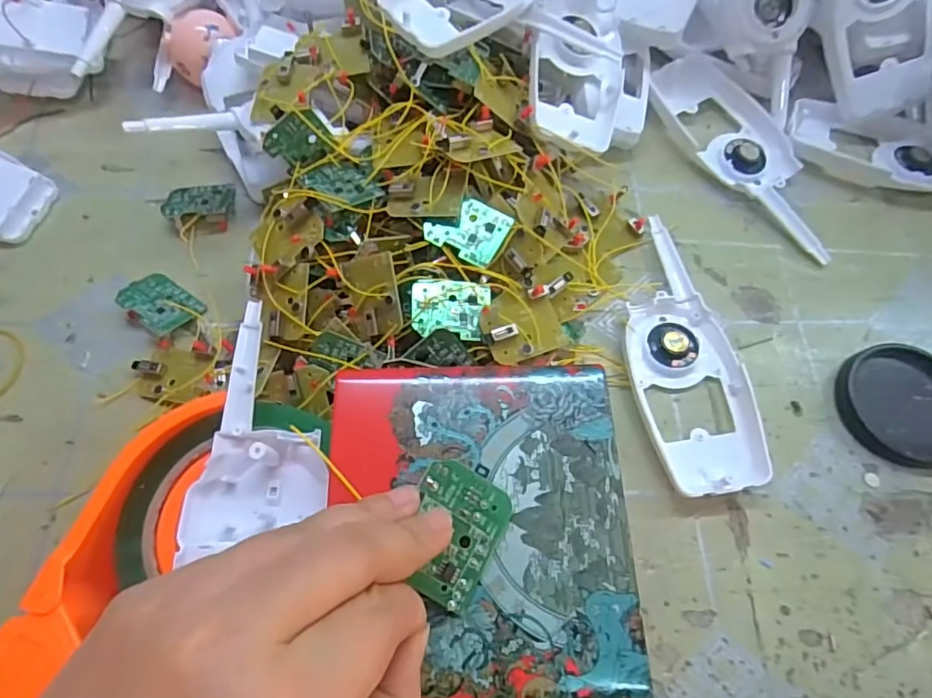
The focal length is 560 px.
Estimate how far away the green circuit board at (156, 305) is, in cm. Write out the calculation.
Opposite edges: (115, 297), (207, 309)
Actual size ≈ 5.5 cm
Size in the image = sqrt((207 - 115)^2 + (309 - 297)^2) = 93 px
Depth = focal length * actual size / size in the image = 560 * 5.5 / 93 = 33.1 cm
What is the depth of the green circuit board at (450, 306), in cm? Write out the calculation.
Opposite edges: (410, 302), (491, 302)
Actual size ≈ 4.2 cm
Size in the image = 491 - 410 = 81 px
Depth = focal length * actual size / size in the image = 560 * 4.2 / 81 = 29.0 cm
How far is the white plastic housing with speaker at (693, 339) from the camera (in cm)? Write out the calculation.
Opposite edges: (647, 218), (743, 490)
Actual size ≈ 16.2 cm
Size in the image = sqrt((743 - 647)^2 + (490 - 218)^2) = 288 px
Depth = focal length * actual size / size in the image = 560 * 16.2 / 288 = 31.5 cm
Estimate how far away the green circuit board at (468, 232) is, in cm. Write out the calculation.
Opposite edges: (424, 221), (495, 257)
Actual size ≈ 4.3 cm
Size in the image = sqrt((495 - 424)^2 + (257 - 221)^2) = 80 px
Depth = focal length * actual size / size in the image = 560 * 4.3 / 80 = 30.1 cm
